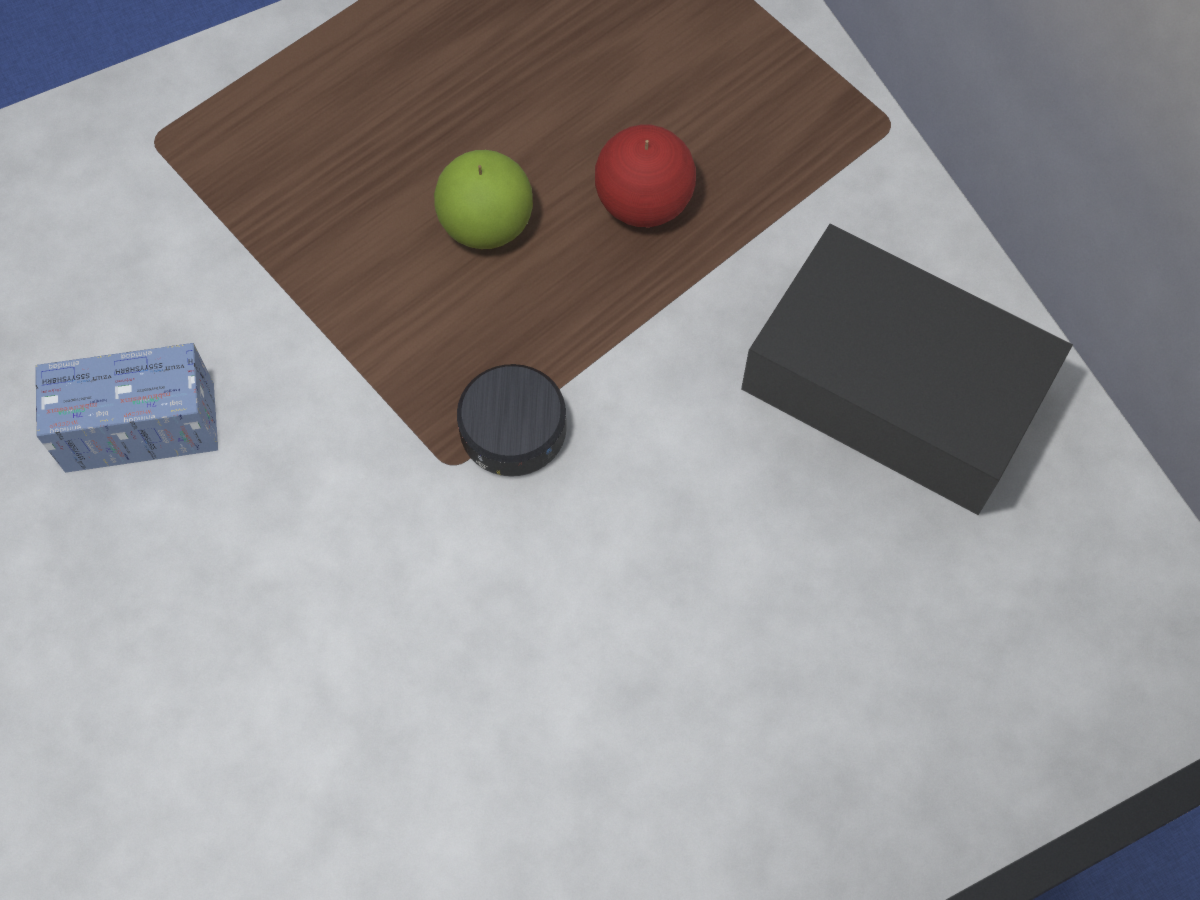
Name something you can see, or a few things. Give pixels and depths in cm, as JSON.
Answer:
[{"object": "can", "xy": [512, 420], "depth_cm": 119.2}]

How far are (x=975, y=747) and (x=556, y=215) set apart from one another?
552 millimetres

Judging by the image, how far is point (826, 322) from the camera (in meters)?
1.190

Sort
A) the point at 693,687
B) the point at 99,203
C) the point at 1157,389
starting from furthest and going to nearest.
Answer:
the point at 1157,389 > the point at 99,203 > the point at 693,687

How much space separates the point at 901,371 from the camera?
117.3cm

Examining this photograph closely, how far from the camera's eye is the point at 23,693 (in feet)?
3.737

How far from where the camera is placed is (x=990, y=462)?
1142 millimetres

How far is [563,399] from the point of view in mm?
1204

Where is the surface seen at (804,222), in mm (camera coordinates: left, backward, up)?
(-174, -1309, 193)

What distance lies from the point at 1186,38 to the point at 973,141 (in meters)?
0.374

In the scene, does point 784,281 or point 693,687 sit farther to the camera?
point 784,281

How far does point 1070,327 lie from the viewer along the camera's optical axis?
153.3cm

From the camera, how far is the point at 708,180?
52.17 inches

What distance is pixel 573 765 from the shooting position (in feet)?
3.668

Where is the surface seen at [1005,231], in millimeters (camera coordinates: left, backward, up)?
(-413, -1570, 223)

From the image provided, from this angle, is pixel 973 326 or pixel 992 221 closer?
pixel 973 326

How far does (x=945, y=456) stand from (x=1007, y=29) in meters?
0.481

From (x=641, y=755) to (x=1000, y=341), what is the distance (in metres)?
0.417
